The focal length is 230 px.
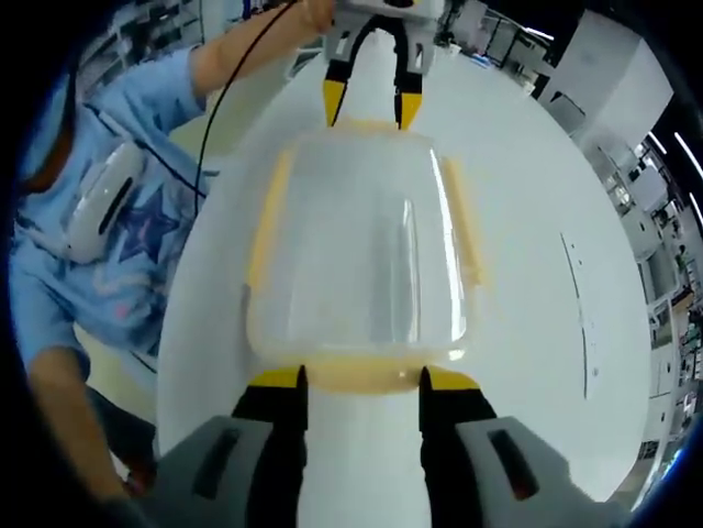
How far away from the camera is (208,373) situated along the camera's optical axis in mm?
162

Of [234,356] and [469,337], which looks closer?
[234,356]

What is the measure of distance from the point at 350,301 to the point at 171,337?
19.5 centimetres

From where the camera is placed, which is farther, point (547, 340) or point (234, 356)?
point (547, 340)

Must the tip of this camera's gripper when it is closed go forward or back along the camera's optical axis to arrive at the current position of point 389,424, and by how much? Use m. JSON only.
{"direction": "forward", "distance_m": 0.041}

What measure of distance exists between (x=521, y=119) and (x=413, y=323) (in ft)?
2.672

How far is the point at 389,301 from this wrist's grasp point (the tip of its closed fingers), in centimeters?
9.1

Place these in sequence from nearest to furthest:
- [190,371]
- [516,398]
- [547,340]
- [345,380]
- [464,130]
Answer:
[345,380] → [190,371] → [516,398] → [547,340] → [464,130]

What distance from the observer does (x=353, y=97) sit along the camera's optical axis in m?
0.381

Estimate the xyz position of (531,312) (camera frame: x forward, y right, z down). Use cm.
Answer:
(23.3, 20.9, 5.7)

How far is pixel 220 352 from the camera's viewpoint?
17.3 cm

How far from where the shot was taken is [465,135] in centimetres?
37.4

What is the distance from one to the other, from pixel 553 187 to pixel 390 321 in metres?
0.493

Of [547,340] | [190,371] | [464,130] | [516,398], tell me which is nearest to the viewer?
[190,371]

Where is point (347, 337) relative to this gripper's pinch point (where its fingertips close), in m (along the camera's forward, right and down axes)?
(0.068, -0.026, 0.006)

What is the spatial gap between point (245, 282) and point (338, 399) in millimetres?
140

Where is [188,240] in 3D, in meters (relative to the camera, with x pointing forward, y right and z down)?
(0.213, -0.208, -0.032)

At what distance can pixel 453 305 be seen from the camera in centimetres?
22.3

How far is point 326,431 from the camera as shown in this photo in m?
0.160

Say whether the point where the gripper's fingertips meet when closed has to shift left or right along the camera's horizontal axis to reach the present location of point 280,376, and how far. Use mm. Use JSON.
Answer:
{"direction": "left", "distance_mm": 49}

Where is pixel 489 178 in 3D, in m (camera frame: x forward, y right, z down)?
(0.325, 0.206, -0.147)

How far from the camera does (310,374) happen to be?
113 millimetres

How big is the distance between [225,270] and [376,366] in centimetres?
18.1

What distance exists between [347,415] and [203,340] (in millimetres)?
151

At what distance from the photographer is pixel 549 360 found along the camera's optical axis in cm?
20.9

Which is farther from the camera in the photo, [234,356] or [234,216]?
[234,216]

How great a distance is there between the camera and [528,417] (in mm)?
177
